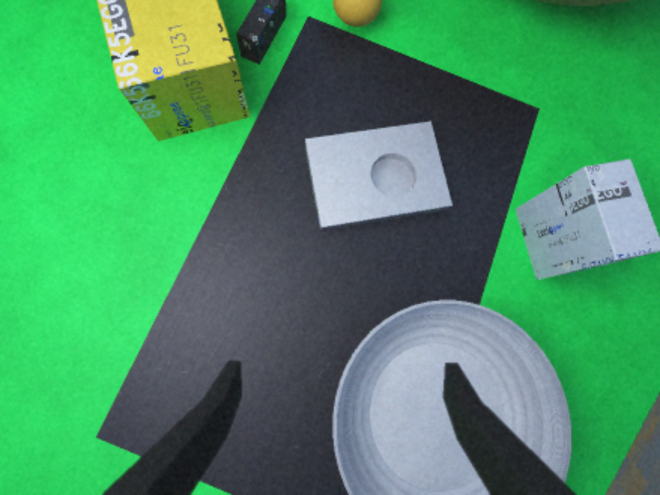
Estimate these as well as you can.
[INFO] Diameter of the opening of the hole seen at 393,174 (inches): 1.4
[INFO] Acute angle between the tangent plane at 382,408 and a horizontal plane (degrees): 0
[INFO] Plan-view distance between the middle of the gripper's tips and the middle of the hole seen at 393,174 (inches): 5.5
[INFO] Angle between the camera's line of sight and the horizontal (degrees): 79
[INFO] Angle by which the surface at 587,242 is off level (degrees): 90
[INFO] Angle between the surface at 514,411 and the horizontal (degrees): 37
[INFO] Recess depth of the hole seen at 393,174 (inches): 0.4
